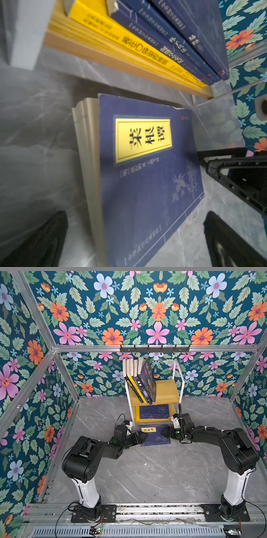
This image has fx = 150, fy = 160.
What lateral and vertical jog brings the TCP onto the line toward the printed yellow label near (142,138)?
Right 0.7 cm, up 3.0 cm.
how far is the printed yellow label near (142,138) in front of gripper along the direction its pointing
~4.8 cm.
